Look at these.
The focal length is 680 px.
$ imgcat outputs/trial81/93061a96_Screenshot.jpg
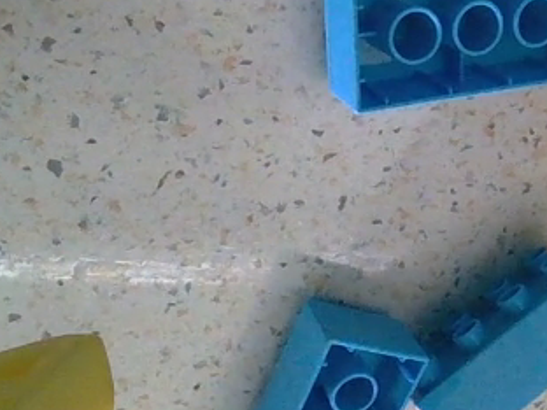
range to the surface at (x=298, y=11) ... 16.0cm
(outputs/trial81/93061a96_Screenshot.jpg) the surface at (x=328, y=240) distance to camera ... 18.9cm
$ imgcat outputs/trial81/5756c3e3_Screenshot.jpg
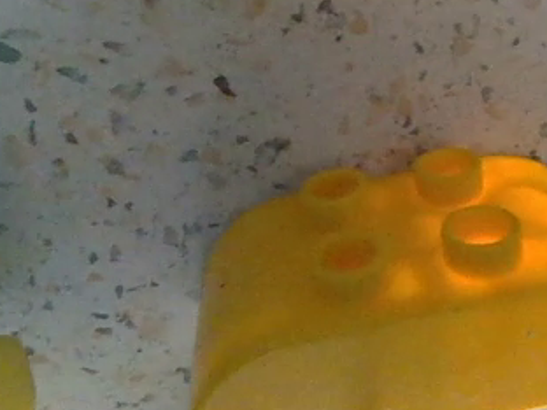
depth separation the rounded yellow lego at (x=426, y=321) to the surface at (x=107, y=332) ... 4.1cm
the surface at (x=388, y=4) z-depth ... 8.9cm
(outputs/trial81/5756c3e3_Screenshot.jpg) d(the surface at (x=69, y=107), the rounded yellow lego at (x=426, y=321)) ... 5.6cm
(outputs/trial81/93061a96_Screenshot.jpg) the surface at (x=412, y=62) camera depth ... 14.8cm
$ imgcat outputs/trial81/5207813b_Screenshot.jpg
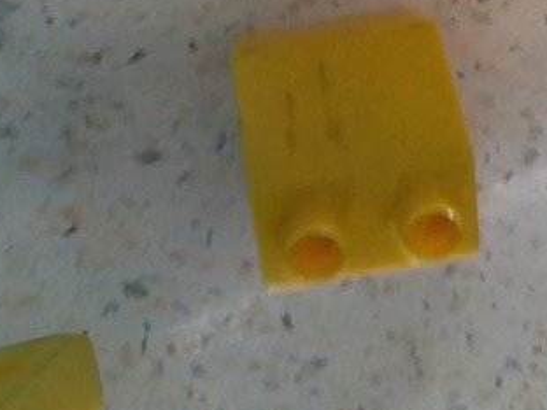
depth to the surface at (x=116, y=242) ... 12.7cm
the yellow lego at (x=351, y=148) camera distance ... 9.3cm
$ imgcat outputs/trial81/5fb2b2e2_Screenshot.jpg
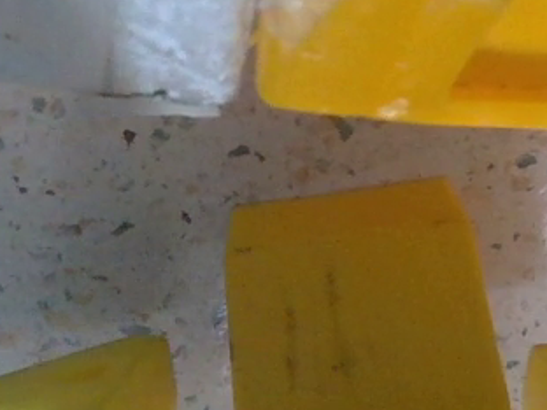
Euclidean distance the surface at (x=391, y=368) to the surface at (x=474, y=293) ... 1.3cm
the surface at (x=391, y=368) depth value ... 8.0cm
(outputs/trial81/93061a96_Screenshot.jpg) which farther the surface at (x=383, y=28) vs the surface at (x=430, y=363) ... The surface at (x=430, y=363)
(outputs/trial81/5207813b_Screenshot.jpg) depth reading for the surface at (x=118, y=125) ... 11.8cm
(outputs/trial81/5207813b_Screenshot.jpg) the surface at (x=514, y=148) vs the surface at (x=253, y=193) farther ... The surface at (x=514, y=148)
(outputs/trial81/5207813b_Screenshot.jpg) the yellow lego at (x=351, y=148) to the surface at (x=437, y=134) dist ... 1.2cm
